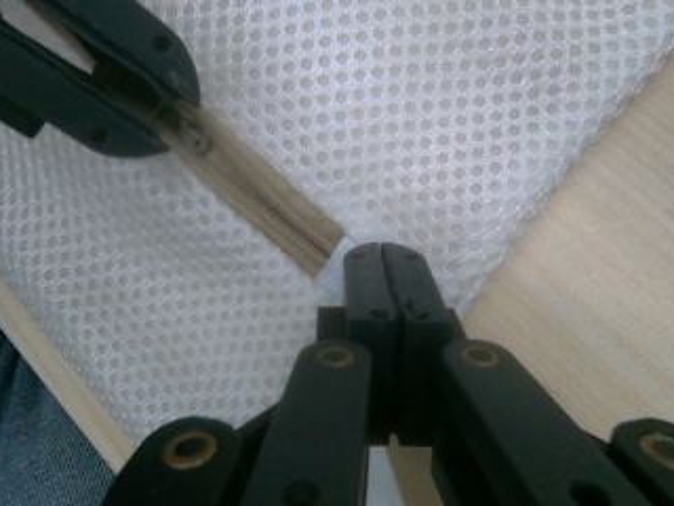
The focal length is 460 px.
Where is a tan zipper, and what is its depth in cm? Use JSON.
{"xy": [228, 165], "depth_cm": 11.0}
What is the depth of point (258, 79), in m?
0.113
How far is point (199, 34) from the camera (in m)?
0.116
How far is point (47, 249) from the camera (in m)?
0.118
